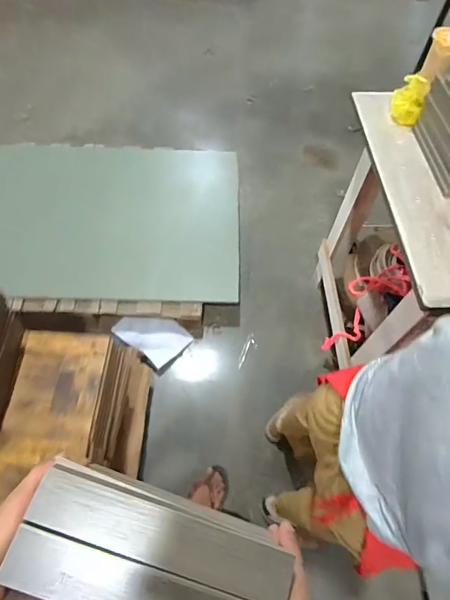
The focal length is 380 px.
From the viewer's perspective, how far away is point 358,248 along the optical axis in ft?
4.886

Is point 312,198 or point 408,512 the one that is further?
point 312,198

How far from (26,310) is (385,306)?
1.375 metres

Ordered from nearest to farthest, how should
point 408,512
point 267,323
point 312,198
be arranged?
point 408,512
point 267,323
point 312,198

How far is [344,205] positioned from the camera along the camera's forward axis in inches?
53.35

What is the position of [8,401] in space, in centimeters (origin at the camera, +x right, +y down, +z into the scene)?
(-53.4, 24.9, 94.0)

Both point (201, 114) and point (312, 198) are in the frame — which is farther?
point (201, 114)

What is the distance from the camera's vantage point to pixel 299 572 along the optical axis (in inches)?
14.32

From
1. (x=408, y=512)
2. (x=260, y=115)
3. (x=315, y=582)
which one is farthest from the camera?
(x=260, y=115)

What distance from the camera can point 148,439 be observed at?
1413mm

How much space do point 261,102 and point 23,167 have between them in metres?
1.377

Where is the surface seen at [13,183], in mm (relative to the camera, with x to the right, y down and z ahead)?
(-973, -538, 1760)

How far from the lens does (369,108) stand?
1.041 meters

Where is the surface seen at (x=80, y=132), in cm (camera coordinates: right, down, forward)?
(-87.5, -101.9, 231.6)

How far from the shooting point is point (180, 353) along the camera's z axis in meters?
1.604

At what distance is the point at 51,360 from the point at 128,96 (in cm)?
193.1

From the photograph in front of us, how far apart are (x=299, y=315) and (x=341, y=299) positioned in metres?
0.312

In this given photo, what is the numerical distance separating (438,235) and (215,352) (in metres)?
1.039

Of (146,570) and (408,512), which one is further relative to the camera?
(408,512)

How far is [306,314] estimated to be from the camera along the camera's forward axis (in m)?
1.761

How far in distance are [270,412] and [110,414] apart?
66.5 centimetres

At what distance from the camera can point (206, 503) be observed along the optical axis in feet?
4.314

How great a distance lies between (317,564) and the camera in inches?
48.01
